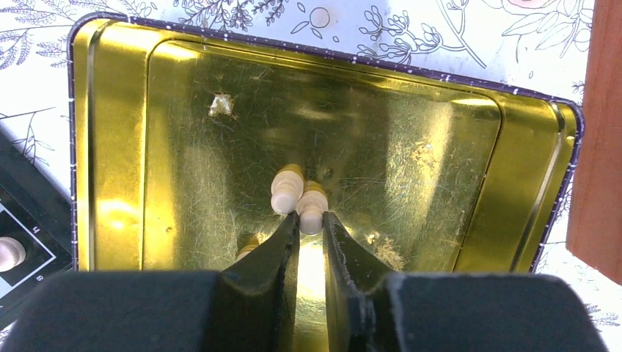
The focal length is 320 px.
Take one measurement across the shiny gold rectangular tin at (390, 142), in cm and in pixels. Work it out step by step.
Actual size ≈ 17.0 cm
Opposite edges: (75, 141), (576, 144)
Size in the image = √((576 - 75)² + (144 - 141)²) = 501 px
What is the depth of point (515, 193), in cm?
13.4
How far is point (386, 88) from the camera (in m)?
0.148
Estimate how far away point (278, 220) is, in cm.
16.7
